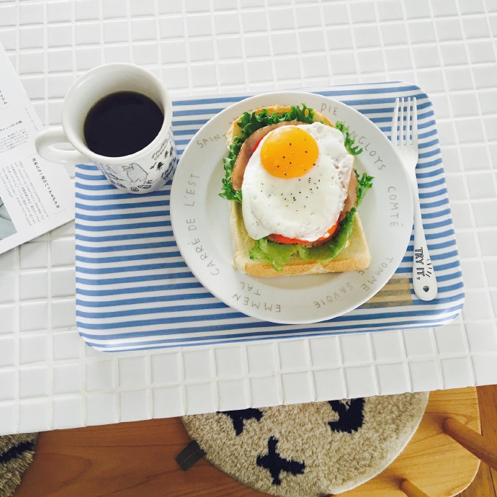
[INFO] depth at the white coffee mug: 55 centimeters
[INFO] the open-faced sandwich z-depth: 56 centimeters
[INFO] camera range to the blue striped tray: 61 centimeters
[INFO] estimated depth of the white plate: 59 centimeters
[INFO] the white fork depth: 62 centimeters
